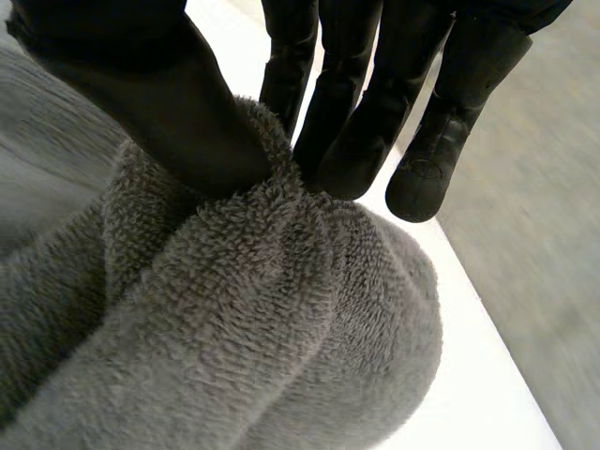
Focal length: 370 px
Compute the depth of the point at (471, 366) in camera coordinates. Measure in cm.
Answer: 45.5 cm
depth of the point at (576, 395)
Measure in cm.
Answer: 54.9 cm
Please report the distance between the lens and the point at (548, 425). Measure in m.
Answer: 0.561 m
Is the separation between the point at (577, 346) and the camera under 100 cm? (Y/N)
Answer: Y
